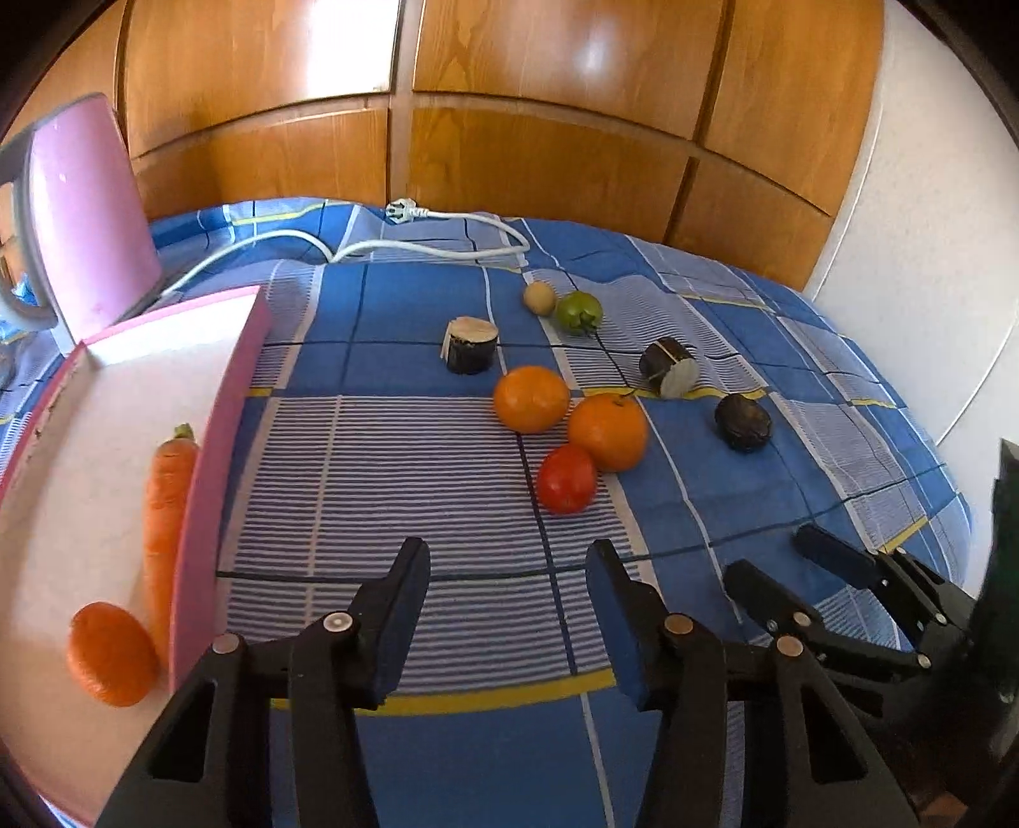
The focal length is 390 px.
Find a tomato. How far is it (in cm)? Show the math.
Position in the image: (567, 479)
Edges: (566, 443), (566, 514)
Apparent size = 514 − 443 = 71 px
Physical size ≈ 3.0 cm
Distance = focal length × physical size / apparent size = 390 × 3.0 / 71 = 16.5 cm
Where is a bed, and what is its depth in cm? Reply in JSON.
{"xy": [407, 446], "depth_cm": 17.9}
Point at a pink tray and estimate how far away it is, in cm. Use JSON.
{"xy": [216, 458], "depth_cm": 13.1}
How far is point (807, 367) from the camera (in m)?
0.318
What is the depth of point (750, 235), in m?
0.483
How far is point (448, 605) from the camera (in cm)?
13.0
